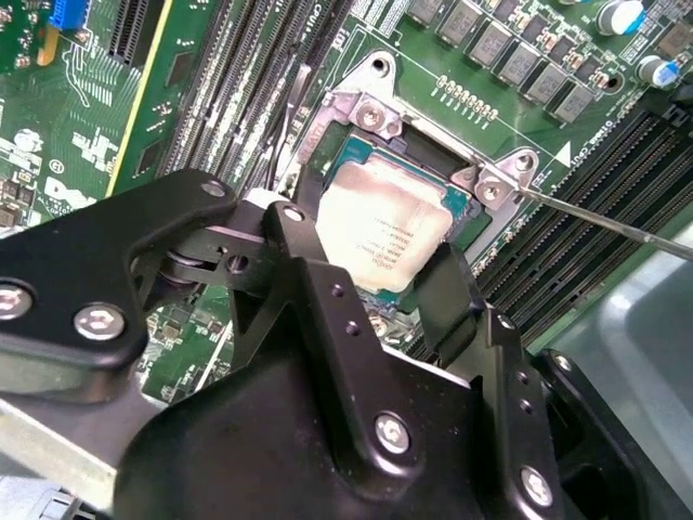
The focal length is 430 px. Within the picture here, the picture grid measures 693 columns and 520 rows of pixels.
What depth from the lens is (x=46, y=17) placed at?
0.384 feet

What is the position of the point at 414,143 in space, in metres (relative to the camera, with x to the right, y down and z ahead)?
(0.022, -0.037, 0.139)

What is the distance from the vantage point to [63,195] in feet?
0.525

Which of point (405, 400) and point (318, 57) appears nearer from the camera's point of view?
point (405, 400)

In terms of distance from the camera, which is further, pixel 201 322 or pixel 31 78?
pixel 201 322

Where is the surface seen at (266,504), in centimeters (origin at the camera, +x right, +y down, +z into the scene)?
(-1.0, 3.1, 5.3)

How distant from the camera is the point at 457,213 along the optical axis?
149 mm

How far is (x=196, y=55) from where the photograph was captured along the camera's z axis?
4.92 inches

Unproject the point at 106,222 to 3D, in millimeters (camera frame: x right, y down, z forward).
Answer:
(-43, -6, 77)

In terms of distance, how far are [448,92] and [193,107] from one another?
8.0cm

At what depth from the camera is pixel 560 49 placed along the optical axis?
4.81 inches

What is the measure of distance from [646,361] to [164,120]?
0.173m

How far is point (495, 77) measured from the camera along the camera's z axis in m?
0.128

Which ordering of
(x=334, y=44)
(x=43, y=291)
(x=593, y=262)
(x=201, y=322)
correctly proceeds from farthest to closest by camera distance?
(x=201, y=322) → (x=593, y=262) → (x=334, y=44) → (x=43, y=291)

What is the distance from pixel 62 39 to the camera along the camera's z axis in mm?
131

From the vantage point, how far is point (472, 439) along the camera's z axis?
7.8cm

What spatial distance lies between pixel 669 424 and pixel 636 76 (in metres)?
0.103

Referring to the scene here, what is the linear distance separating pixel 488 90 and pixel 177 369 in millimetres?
179

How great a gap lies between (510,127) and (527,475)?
104mm

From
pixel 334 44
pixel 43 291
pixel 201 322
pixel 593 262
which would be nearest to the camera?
pixel 43 291

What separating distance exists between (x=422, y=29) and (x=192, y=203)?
83 millimetres

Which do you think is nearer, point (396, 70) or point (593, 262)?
point (396, 70)

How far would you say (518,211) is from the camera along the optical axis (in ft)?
0.490
